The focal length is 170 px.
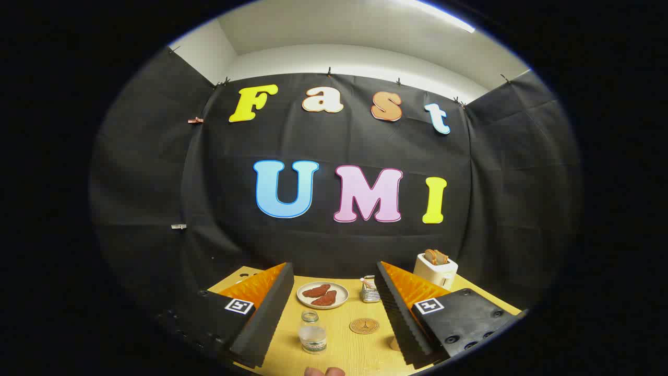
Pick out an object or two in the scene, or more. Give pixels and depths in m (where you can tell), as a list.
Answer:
- small clear bottle [312, 332]
- white toaster [436, 269]: 0.489 m
- round brown coaster [364, 326]
- small metal holder [369, 291]: 0.509 m
- plate [322, 295]: 0.564 m
- wooden table [344, 350]

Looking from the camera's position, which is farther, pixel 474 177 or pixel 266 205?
pixel 474 177

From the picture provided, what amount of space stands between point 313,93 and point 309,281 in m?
1.126

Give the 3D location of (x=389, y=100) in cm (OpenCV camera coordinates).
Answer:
(29.7, -65.2, 84.7)

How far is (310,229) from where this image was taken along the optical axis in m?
0.761

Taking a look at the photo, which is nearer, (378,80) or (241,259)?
(241,259)

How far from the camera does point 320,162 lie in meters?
0.780

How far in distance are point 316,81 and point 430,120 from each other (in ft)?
2.492

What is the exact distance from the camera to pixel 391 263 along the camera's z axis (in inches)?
31.12

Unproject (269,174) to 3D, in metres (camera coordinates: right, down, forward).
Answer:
(-0.329, -0.111, 0.747)

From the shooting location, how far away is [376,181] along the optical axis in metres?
0.805

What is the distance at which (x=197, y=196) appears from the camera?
71.0 centimetres

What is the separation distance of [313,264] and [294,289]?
0.601 ft

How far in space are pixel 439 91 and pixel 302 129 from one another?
113.5 cm

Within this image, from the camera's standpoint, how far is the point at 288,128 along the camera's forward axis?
77.2 cm

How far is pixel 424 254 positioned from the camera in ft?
2.101

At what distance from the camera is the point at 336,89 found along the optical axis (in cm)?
81.7
